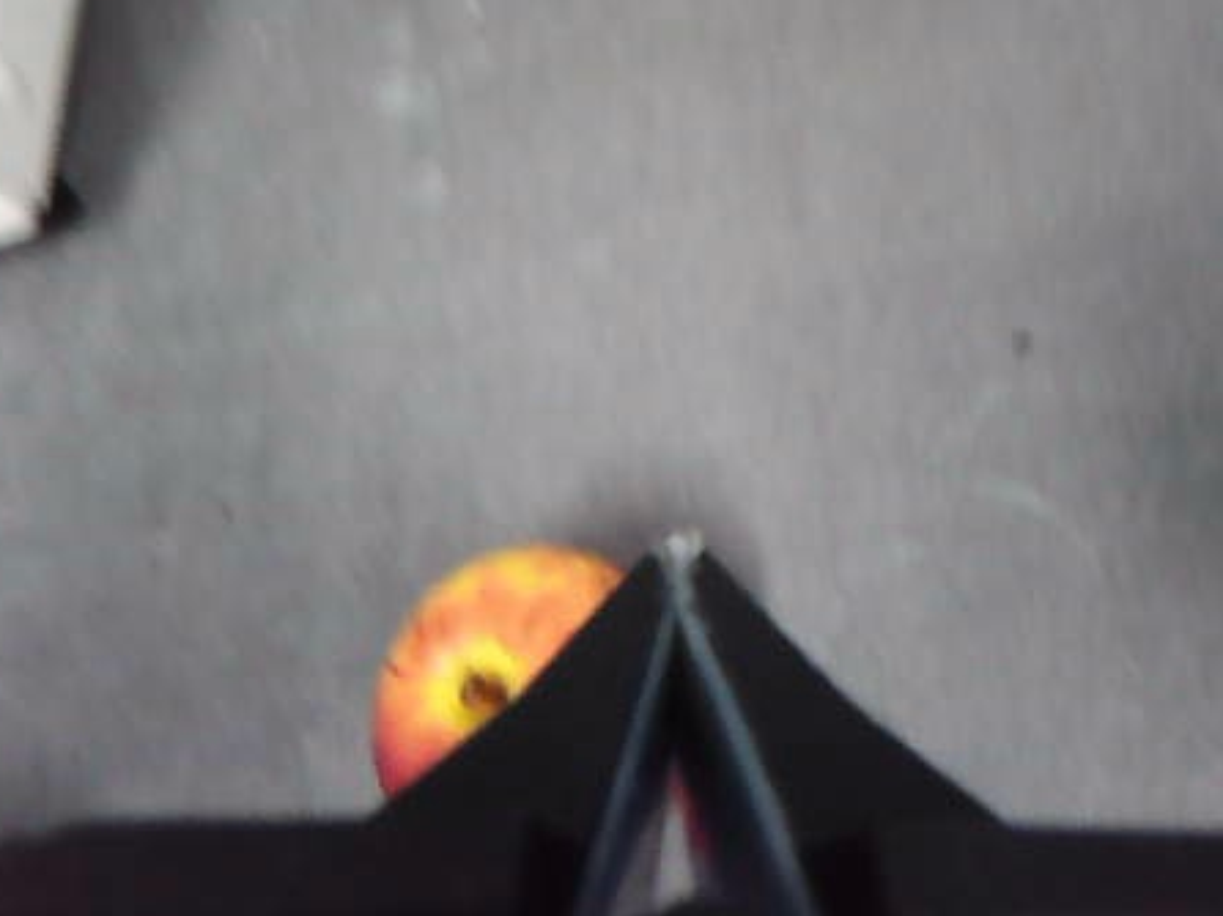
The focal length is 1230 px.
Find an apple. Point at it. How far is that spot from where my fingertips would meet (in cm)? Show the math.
Where the fingertips would meet: pixel (681, 582), depth ≈ 13.4 cm
Apple: pixel (494, 665), depth ≈ 27.4 cm
Forward = object depth − fingertip depth = 27.4 − 13.4 = 14.0 cm
Right of the fingertips ≈ -4.1 cm
Down from the fingertips ≈ 4.5 cm
Total distance = √(forward² + right² + down²) = √(14.0² + (-4.1)² + 4.5²) = 15.3 cm
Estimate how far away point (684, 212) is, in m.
0.390
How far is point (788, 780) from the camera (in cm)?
8.4
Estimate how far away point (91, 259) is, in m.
0.459
